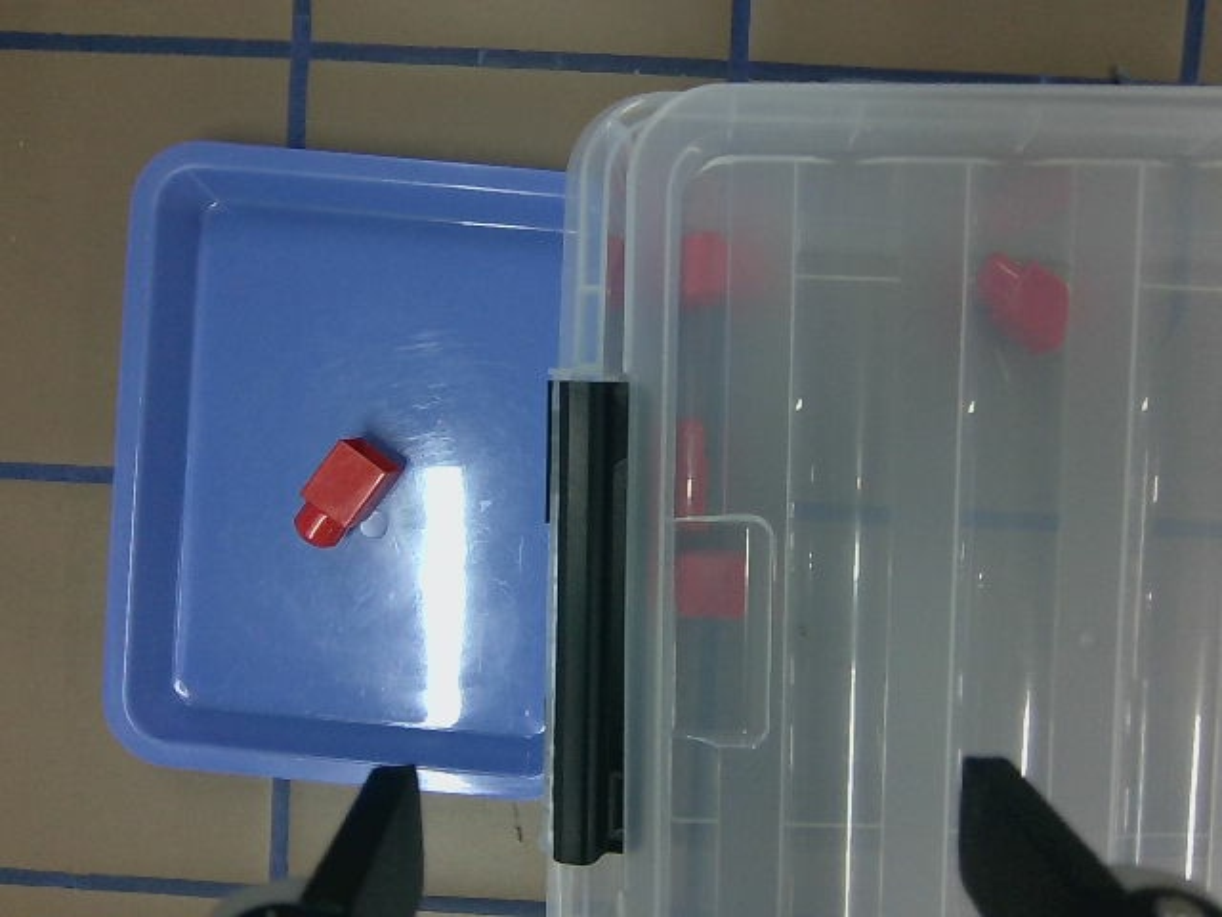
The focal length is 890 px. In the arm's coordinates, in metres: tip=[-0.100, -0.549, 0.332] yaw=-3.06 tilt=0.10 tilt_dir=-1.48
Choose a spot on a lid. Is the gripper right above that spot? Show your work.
Lid: pixel (325, 297)
Where the gripper would land: (645, 556)
Error right in the image ≈ -0.170 m
Error up in the image ≈ 0.145 m
Image right, in the arm's axes = (cos(yaw), sin(yaw)) = (cos(-3.06), sin(-3.06)) = (-0.997, -0.082)
Image up, in the arm's axes = (-sin(yaw), cos(yaw)) = (0.082, -0.997)
Move = error right × image right + error up × image up = -0.170 × (-0.997, -0.082) + 0.145 × (0.082, -0.997) = (0.181, -0.131) m
Target = tip + move = (-0.100, -0.549) + (0.181, -0.131) = (0.081, -0.680) m
Distance to move = √(0.181² + (-0.131)²) = 0.223 m
Lined up (within 0.02 m)? 0.223 ≥ 0.02, so no
